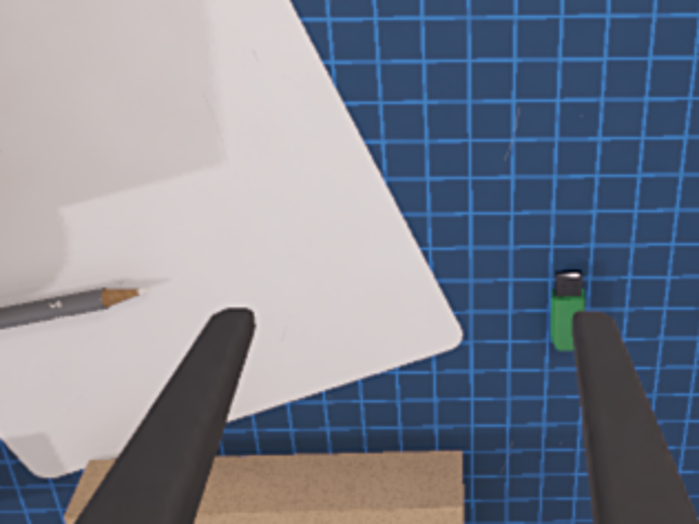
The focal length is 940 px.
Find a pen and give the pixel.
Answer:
(1, 319)

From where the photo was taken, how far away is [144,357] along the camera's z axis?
473 millimetres

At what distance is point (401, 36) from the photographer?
36.5cm

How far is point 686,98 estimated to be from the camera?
368 millimetres

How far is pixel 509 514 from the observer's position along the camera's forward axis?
52.0cm

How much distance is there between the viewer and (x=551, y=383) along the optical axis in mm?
464

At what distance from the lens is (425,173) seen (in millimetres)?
400

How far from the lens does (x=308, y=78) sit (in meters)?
0.379
